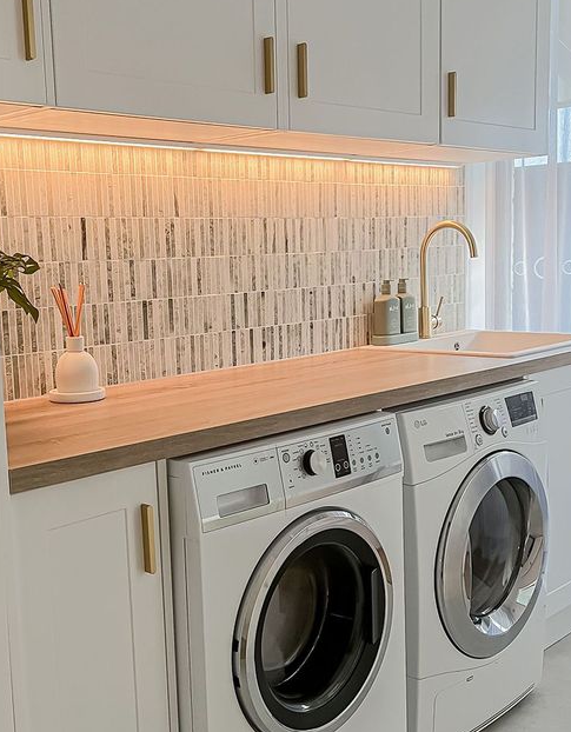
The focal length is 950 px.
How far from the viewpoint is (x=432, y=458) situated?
87.8 inches

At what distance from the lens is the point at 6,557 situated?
4.65 feet

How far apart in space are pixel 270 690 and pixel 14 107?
1.24 metres

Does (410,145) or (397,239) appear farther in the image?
(397,239)

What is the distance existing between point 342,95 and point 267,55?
29 centimetres

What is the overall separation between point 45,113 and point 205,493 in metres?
0.84

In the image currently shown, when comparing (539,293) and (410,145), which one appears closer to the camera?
(410,145)

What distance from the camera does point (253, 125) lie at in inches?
87.8

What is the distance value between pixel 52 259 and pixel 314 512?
89cm

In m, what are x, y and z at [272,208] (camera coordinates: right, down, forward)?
(-0.04, -0.46, 2.83)

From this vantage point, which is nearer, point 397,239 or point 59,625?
point 59,625

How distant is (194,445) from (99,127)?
0.83m

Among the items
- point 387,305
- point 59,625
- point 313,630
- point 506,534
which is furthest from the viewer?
point 387,305

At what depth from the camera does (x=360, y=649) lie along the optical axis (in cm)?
203

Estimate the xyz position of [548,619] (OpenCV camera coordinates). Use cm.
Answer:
(82, 80, 301)

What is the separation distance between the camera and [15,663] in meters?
1.44

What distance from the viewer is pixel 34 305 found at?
2232 millimetres

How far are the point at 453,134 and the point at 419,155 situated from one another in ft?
0.81

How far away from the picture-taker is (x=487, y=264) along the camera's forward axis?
12.0 ft

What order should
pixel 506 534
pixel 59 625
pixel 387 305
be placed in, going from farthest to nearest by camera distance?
pixel 387 305 → pixel 506 534 → pixel 59 625

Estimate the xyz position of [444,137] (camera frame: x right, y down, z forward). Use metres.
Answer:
(0.46, -0.67, 2.85)

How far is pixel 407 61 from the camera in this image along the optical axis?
269 centimetres

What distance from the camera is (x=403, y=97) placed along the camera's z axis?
268 centimetres
